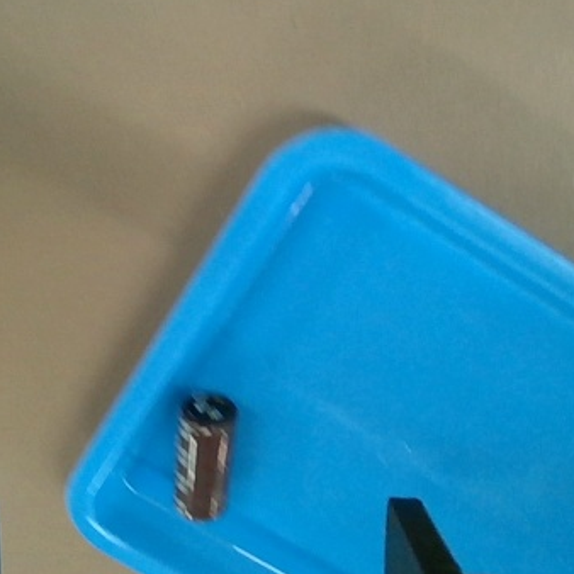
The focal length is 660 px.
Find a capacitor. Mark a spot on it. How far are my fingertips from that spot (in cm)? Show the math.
Where the fingertips would meet: pixel (191, 532), depth ~ 16.4 cm
Capacitor: pixel (204, 455), depth ~ 33.0 cm
Forward = object depth - fingertip depth = 33.0 - 16.4 = 16.6 cm
Right of the fingertips ~ -0.4 cm
Down from the fingertips ~ 2.4 cm
Distance = sqrt(forward**2 + right**2 + down**2) = sqrt(16.6**2 + (-0.4)**2 + 2.4**2) = 16.8 cm
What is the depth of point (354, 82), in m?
0.281
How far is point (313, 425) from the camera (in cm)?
34.3
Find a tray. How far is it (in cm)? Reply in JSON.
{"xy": [500, 362], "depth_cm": 31.5}
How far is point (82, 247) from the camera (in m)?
0.328
